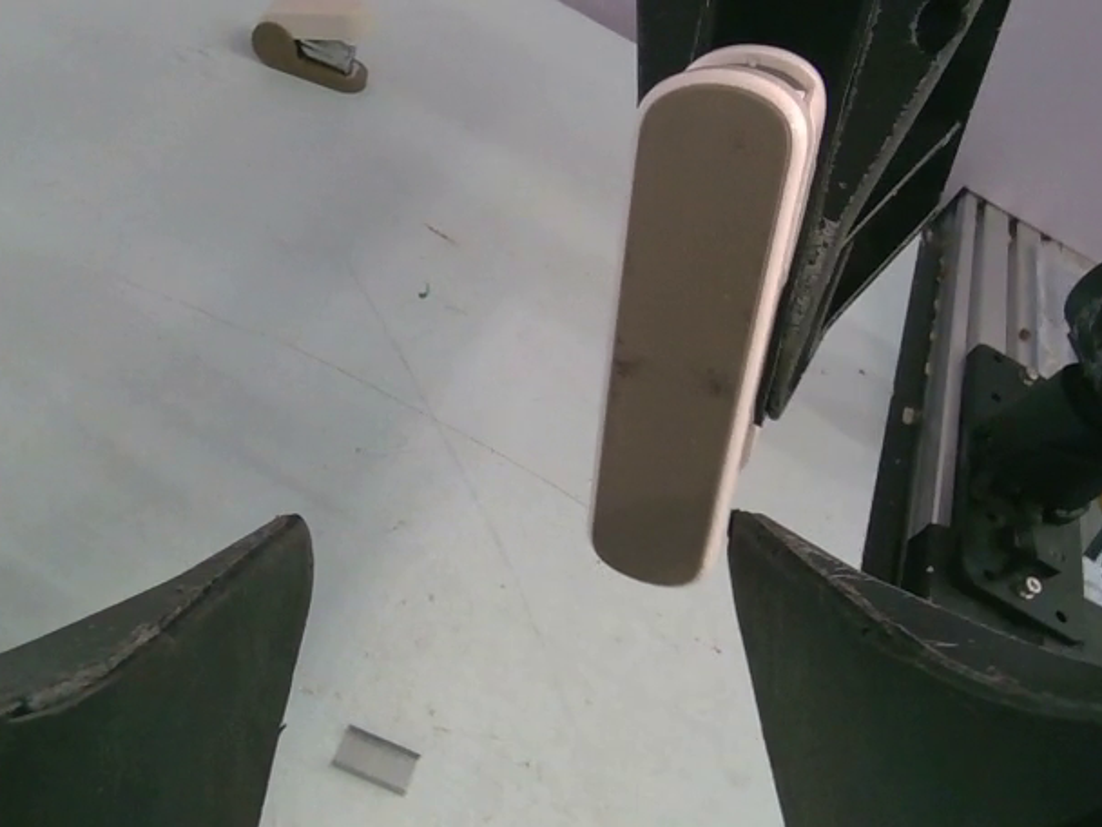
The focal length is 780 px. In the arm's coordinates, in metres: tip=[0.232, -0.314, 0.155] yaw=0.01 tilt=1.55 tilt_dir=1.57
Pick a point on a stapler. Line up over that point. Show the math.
Stapler: pixel (307, 35)
Spot straight below the gripper: (399, 751)
Error right in the image ≈ -0.097 m
Error up in the image ≈ 0.376 m
Image right, in the arm's axes = (cos(yaw), sin(yaw)) = (cos(0.01), sin(0.01)) = (1.000, 0.010)
Image up, in the arm's axes = (-sin(yaw), cos(yaw)) = (-0.010, 1.000)
Move = error right × image right + error up × image up = -0.097 × (1.000, 0.010) + 0.376 × (-0.010, 1.000) = (-0.101, 0.375) m
Target = tip + move = (0.232, -0.314) + (-0.101, 0.375) = (0.131, 0.061) m
Distance to move = √((-0.101)² + 0.375²) = 0.388 m
Lined up already (within 0.02 m)? 0.388 ≥ 0.02, so no
